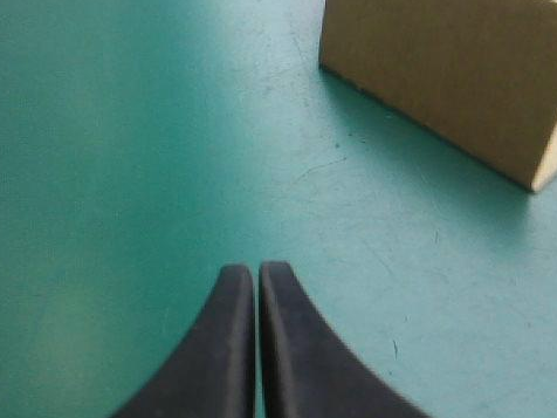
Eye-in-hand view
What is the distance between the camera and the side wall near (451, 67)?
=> 13.1 inches.
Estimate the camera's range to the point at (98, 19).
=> 20.1 inches.
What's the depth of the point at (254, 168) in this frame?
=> 14.3 inches.
